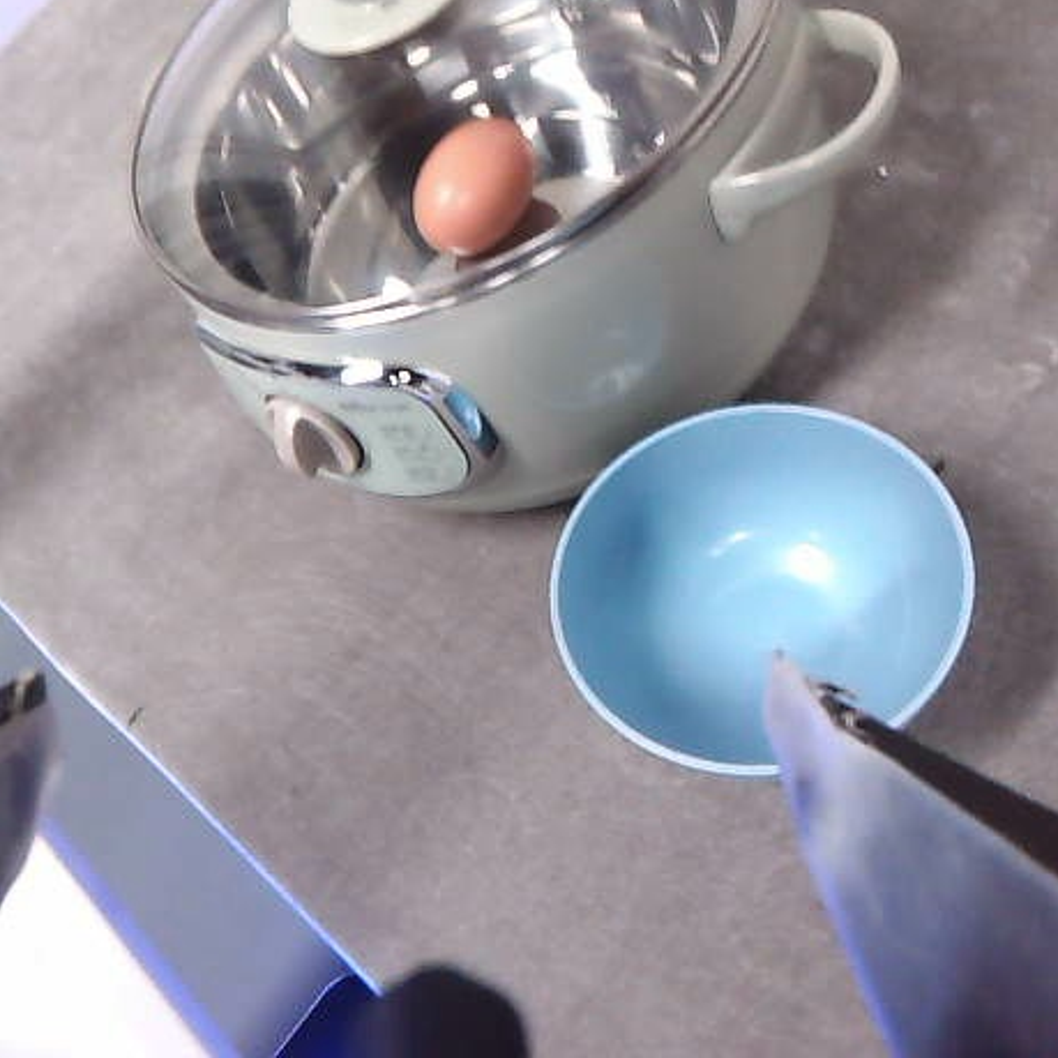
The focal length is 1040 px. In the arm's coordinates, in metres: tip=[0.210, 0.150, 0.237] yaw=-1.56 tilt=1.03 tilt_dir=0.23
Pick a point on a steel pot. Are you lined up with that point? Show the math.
Steel pot: pixel (399, 372)
Spot straight below the gripper: (683, 1015)
Error right in the picture ≈ -0.048 m
Error up in the picture ≈ 0.169 m
Picture right, in the arm's axes = (cos(yaw), sin(yaw)) = (cos(-1.56), sin(-1.56)) = (0.011, -1.000)
Picture up, in the arm's axes = (-sin(yaw), cos(yaw)) = (1.000, 0.011)
Move = error right · picture right + error up · picture up = -0.048 · (0.011, -1.000) + 0.169 · (1.000, 0.011) = (0.168, 0.050) m
Target = tip + move = (0.210, 0.150) + (0.168, 0.050) = (0.378, 0.200) m
Length of the move = √(0.168² + 0.050²) = 0.175 m
Lined up (within 0.02 m)? 0.175 ≥ 0.02, so no
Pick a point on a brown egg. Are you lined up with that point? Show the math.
Brown egg: pixel (473, 187)
Spot straight below the gripper: (683, 1015)
Error right in the picture ≈ -0.027 m
Error up in the picture ≈ 0.274 m
Picture right, in the arm's axes = (cos(yaw), sin(yaw)) = (cos(-1.56), sin(-1.56)) = (0.011, -1.000)
Picture up, in the arm's axes = (-sin(yaw), cos(yaw)) = (1.000, 0.011)
Move = error right · picture right + error up · picture up = -0.027 · (0.011, -1.000) + 0.274 · (1.000, 0.011) = (0.274, 0.030) m
Target = tip + move = (0.210, 0.150) + (0.274, 0.030) = (0.484, 0.180) m
Length of the move = √(0.274² + 0.030²) = 0.276 m
Lined up (within 0.02 m)? 0.276 ≥ 0.02, so no
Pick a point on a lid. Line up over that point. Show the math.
Lid: pixel (282, 148)
Spot straight below the gripper: (683, 1015)
Error right in the picture ≈ -0.111 m
Error up in the picture ≈ 0.331 m
Picture right, in the arm's axes = (cos(yaw), sin(yaw)) = (cos(-1.56), sin(-1.56)) = (0.011, -1.000)
Picture up, in the arm's axes = (-sin(yaw), cos(yaw)) = (1.000, 0.011)
Move = error right · picture right + error up · picture up = -0.111 · (0.011, -1.000) + 0.331 · (1.000, 0.011) = (0.330, 0.115) m
Target = tip + move = (0.210, 0.150) + (0.330, 0.115) = (0.540, 0.265) m
Length of the move = √(0.330² + 0.115²) = 0.349 m
Lined up before the move (within 0.02 m)? 0.349 ≥ 0.02, so no
